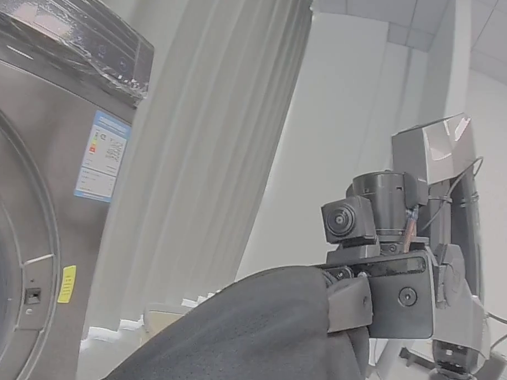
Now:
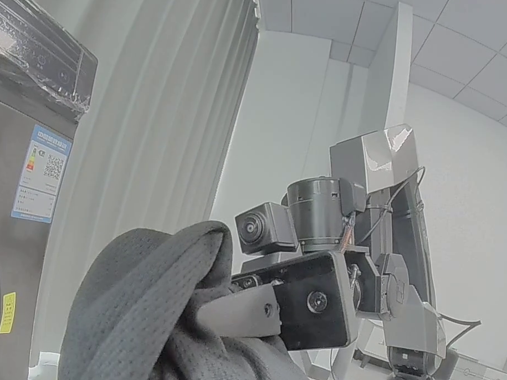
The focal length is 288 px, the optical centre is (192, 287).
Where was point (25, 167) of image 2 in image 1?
[88, 149]
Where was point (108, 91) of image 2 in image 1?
[162, 75]
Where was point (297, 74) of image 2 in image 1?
[354, 57]
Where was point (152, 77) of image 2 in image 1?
[205, 60]
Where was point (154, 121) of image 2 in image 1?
[208, 104]
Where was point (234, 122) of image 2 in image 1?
[289, 106]
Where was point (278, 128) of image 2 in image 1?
[335, 113]
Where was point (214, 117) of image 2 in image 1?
[269, 101]
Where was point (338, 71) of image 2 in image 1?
[397, 54]
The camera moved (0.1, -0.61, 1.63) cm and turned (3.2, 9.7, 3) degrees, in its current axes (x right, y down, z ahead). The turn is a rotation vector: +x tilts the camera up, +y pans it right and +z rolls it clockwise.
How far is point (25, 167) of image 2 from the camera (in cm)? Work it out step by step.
Same point in image 1: (88, 149)
Lens distortion: too large to triangulate
Depth ≈ 28.5 cm
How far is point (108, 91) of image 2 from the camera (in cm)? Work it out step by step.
Same point in image 1: (162, 75)
Lens distortion: too large to triangulate
Depth ≈ 88.1 cm
